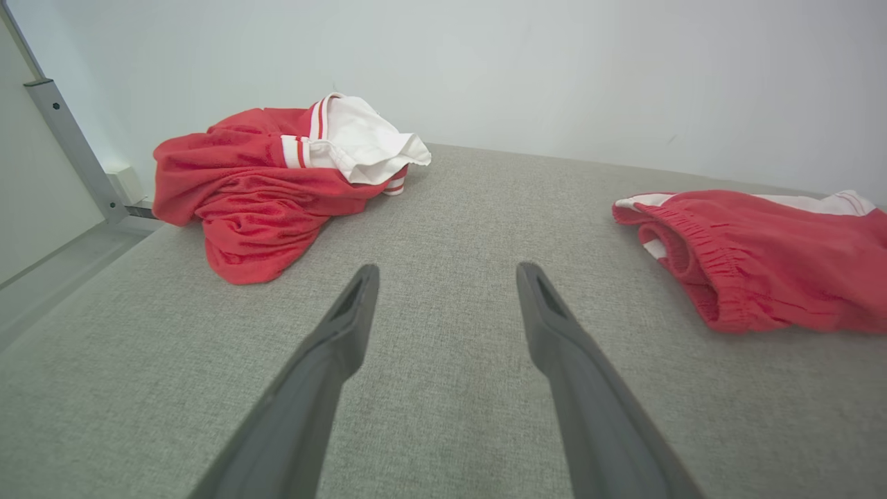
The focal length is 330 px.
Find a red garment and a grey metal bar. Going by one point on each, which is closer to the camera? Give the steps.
Red garment: pixel (263, 203), depth ≈ 22.5 cm
Grey metal bar: pixel (100, 182), depth ≈ 68.0 cm
Depths: 22.5 < 68.0
Answer: red garment
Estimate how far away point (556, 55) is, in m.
0.50
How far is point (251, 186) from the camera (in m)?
0.23
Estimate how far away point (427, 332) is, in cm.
19.8
